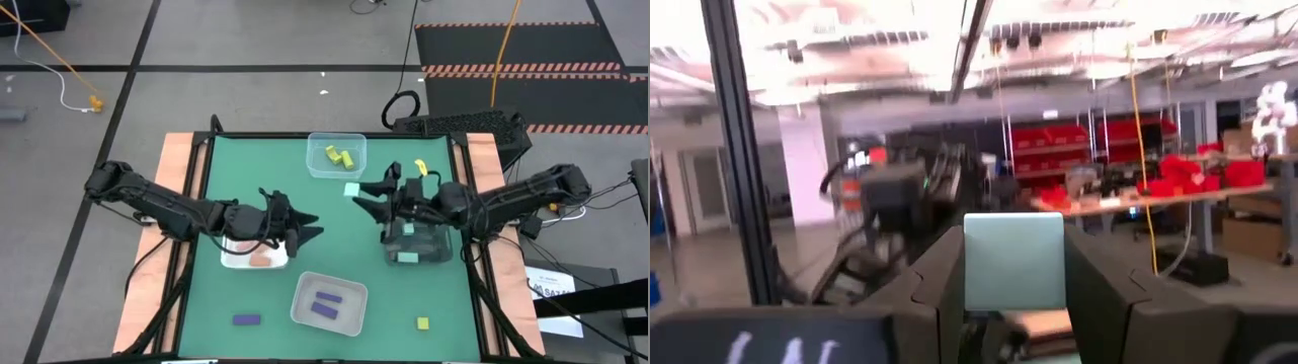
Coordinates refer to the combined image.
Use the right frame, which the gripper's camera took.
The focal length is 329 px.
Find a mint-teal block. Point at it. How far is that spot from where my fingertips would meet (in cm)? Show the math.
Where the fingertips would meet: pixel (1007, 239), depth ≈ 10.9 cm
Mint-teal block: pixel (1012, 260), depth ≈ 9.9 cm
Ahead = object depth - fingertip depth = 9.9 - 10.9 = -1.0 cm
Right of the fingertips ≈ 0.0 cm
Down from the fingertips ≈ 0.5 cm
Straight-line distance = √(ahead² + right² + down²) = √((-1.0)² + 0.0² + 0.5²) = 1.1 cm
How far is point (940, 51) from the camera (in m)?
4.017
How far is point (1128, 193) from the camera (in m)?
2.563
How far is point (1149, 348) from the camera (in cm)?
5.5
